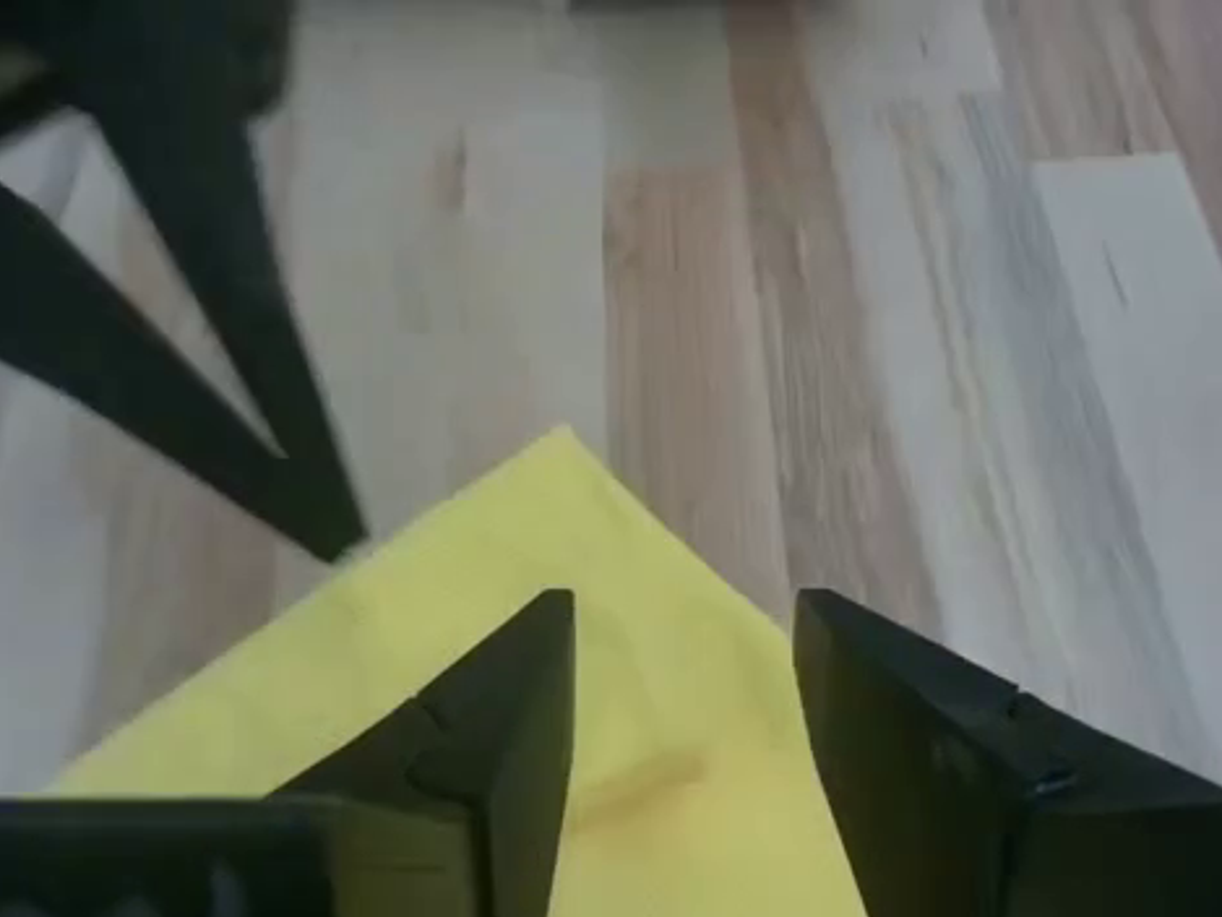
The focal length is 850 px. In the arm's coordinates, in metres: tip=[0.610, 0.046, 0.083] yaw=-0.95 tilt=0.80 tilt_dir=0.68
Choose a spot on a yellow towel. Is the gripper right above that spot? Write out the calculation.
Yellow towel: pixel (702, 855)
Where the gripper would land: (671, 731)
Offset right in the picture ≈ 0.007 m
Offset up in the picture ≈ -0.027 m
Picture right, in the arm's axes = (cos(yaw), sin(yaw)) = (cos(-0.95), sin(-0.95)) = (0.582, -0.813)
Picture up, in the arm's axes = (-sin(yaw), cos(yaw)) = (0.813, 0.582)
Move = offset right * picture right + offset up * picture up = 0.007 * (0.582, -0.813) + (-0.027) * (0.813, 0.582) = (-0.018, -0.021) m
Goal = tip + move = (0.610, 0.046) + (-0.018, -0.021) = (0.592, 0.025) m
Distance to move = sqrt((-0.018)^2 + (-0.021)^2) = 0.028 m
Lined up (within 0.02 m)? 0.028 >= 0.02, so no
